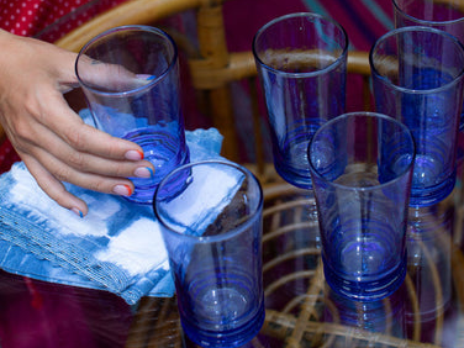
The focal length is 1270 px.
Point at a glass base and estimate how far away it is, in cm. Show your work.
Location: (365, 284)
Edge pixels: (330, 286), (402, 281)
Size in pixels = √((402 - 330)² + (286 - 281)²) = 72 px
Actual size ≈ 5.7 cm
Depth = focal length × actual size / size in pixels = 1270 × 5.7 / 72 = 100.5 cm
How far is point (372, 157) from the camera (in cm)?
100.4
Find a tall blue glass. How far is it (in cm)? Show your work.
Location: (363, 201)
Edge pixels: (360, 112), (365, 298)
Size in pixels = √((365 - 360)² + (298 - 112)²) = 186 px
Actual size ≈ 14.2 cm
Depth = focal length × actual size / size in pixels = 1270 × 14.2 / 186 = 97.0 cm
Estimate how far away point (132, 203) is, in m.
1.038
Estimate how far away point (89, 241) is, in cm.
101.4
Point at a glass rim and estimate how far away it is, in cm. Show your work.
Location: (223, 233)
Edge pixels: (153, 206), (263, 196)
Size in pixels = √((263 - 153)² + (206 - 196)²) = 110 px
Actual size ≈ 7.9 cm
Depth = focal length × actual size / size in pixels = 1270 × 7.9 / 110 = 91.2 cm
